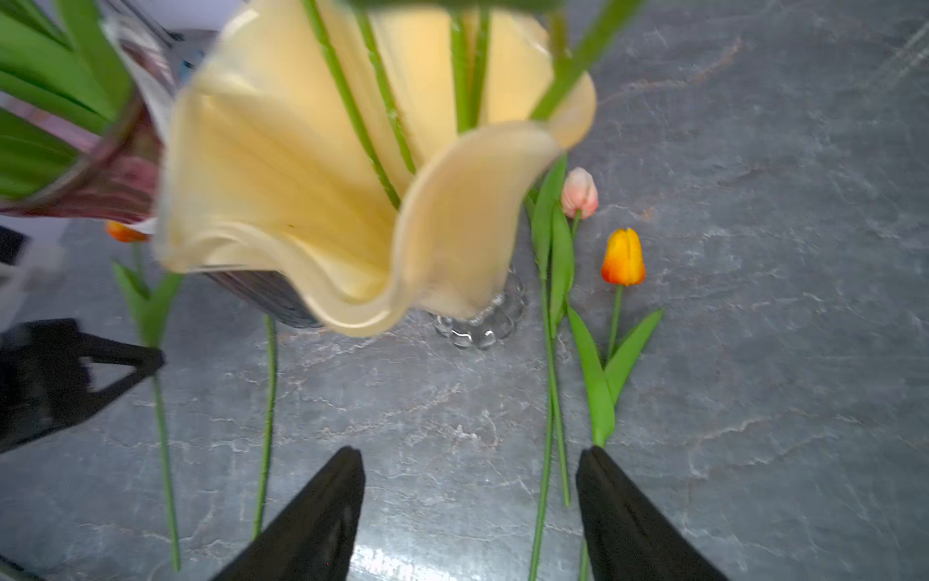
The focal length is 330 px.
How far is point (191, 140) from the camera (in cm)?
10.4
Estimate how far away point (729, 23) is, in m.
0.359
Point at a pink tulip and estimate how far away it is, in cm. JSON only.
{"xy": [579, 193], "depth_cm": 29.2}
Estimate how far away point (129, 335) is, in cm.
38.6
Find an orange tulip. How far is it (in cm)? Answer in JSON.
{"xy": [622, 256], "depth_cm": 26.4}
